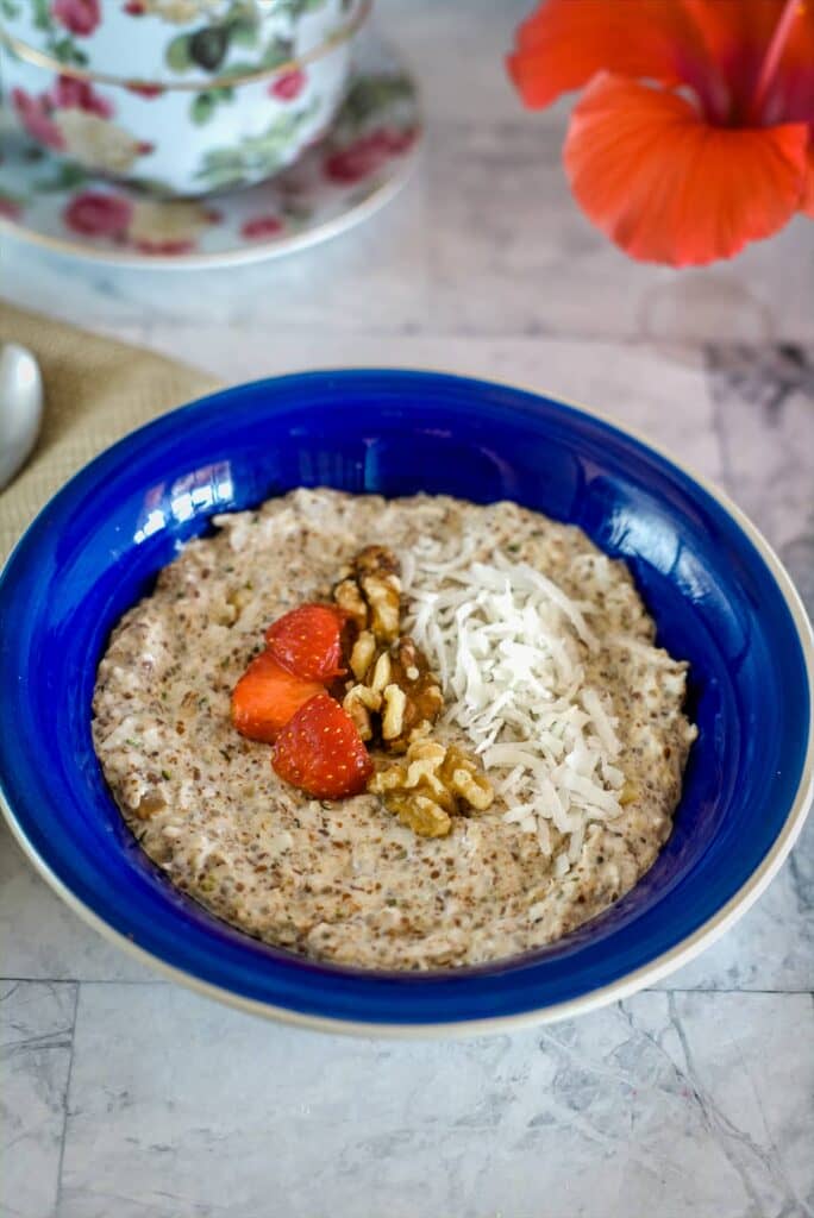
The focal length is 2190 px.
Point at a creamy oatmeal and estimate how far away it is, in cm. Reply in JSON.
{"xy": [502, 709], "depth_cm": 46.7}
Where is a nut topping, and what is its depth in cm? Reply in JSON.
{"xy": [402, 704], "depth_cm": 46.2}
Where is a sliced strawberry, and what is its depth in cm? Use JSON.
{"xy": [323, 752], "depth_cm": 45.0}
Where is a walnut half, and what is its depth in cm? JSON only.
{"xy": [431, 788], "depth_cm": 44.7}
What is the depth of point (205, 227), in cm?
60.6
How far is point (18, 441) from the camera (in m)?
0.517
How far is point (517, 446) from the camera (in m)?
0.503
